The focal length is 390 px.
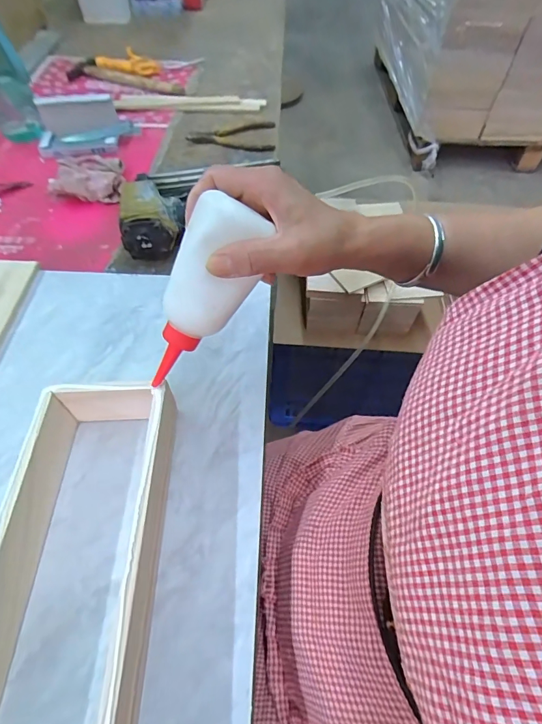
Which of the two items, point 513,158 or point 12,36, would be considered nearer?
point 12,36

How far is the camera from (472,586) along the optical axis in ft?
0.44

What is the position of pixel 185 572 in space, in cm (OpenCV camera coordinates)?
(-6.6, 16.2, 30.2)

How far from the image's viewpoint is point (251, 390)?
38.9cm

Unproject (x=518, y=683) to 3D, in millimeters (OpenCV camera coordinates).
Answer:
(72, 94, 115)

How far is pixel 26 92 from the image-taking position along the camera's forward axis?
2.111 ft

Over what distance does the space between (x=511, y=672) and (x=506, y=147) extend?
2201mm

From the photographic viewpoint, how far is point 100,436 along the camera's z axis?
36.3 cm

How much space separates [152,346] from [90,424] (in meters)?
0.10

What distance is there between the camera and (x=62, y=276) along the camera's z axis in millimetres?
472

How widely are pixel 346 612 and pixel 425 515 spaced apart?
177 mm

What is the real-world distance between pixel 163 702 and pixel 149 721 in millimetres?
12

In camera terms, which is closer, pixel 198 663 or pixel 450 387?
pixel 450 387

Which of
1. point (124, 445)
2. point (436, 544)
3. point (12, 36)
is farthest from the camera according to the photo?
point (12, 36)

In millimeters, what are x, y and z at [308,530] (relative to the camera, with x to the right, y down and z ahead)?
(33, 147, 341)

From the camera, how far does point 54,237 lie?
1.827ft

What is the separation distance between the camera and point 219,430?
37.0 cm

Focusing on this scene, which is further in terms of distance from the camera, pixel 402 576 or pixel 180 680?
pixel 180 680

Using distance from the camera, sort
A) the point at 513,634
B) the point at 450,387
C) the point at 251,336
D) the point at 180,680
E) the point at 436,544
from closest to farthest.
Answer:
the point at 513,634
the point at 436,544
the point at 450,387
the point at 180,680
the point at 251,336

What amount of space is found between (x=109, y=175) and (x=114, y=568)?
0.52 meters

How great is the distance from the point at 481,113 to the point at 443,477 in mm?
2012

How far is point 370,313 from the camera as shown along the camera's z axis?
2.440ft

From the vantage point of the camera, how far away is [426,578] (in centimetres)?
15.5
